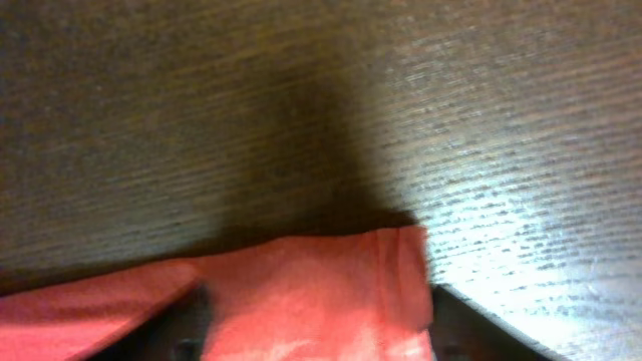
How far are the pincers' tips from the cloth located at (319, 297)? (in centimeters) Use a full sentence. Distance from the claw tips to the cloth located at (319, 297) is estimated at 0.5 centimeters.
